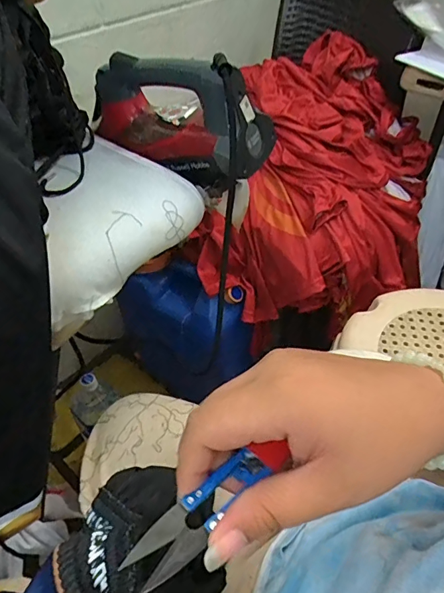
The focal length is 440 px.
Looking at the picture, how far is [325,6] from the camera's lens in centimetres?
98.3

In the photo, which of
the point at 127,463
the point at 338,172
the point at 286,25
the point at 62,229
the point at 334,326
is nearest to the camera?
the point at 62,229

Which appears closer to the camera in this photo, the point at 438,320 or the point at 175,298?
the point at 438,320

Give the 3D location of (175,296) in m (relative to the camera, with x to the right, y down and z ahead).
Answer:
(-0.099, 0.001, 0.932)

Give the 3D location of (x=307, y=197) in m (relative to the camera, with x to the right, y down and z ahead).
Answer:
(0.161, -0.185, 0.819)

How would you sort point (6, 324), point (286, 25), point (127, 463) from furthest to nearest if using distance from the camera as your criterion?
point (286, 25) → point (127, 463) → point (6, 324)

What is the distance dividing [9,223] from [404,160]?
81.7 cm

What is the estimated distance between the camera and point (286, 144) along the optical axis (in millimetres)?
869

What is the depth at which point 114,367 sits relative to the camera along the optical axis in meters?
1.214

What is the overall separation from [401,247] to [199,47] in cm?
67.3

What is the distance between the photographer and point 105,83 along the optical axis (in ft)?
1.885

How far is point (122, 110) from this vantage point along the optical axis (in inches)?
23.48

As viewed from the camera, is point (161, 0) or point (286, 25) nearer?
point (161, 0)

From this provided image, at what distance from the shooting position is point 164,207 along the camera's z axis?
1.628 feet

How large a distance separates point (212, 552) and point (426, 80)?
912 mm

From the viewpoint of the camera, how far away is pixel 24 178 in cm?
34.7

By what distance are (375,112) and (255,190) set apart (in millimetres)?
316

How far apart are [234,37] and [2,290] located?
1030 mm

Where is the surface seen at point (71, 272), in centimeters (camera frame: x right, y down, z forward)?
(-14.9, -2.4, 42.9)

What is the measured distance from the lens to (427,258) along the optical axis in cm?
123.0

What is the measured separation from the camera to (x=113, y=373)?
121.3cm

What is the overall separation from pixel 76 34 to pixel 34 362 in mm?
680

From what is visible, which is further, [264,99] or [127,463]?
[264,99]
